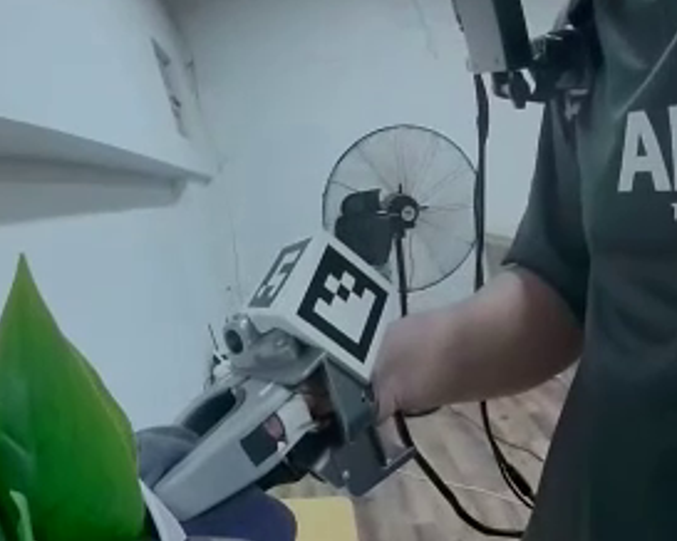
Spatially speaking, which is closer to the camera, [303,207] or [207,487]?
[207,487]

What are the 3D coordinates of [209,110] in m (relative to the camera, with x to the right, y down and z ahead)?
(-0.914, -1.299, 2.842)

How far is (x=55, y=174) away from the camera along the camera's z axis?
0.86 meters

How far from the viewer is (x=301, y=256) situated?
227 millimetres

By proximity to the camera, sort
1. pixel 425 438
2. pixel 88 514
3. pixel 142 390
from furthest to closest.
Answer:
pixel 425 438
pixel 142 390
pixel 88 514

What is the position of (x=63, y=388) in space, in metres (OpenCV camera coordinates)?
(-0.070, 0.029, 0.076)

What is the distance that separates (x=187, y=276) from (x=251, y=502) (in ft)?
6.34

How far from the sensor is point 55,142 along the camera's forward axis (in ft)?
2.35

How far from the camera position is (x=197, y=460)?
0.17 metres

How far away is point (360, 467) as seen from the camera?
234mm

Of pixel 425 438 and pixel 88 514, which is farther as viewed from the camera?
pixel 425 438

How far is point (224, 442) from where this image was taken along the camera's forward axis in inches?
6.80

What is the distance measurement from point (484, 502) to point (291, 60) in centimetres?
296.5

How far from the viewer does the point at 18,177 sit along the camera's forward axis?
68.5 cm

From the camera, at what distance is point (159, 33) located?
208.5 cm

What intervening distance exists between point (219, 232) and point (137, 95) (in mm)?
1587

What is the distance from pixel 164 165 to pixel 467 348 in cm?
164.4

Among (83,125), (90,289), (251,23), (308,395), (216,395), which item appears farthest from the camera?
(251,23)

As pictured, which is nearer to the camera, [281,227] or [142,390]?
[142,390]

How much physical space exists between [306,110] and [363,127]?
1.400 ft

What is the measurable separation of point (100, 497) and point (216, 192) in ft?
9.91

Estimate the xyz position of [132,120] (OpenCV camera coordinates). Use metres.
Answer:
(-0.681, -0.581, 1.208)

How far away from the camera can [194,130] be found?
2.46 meters
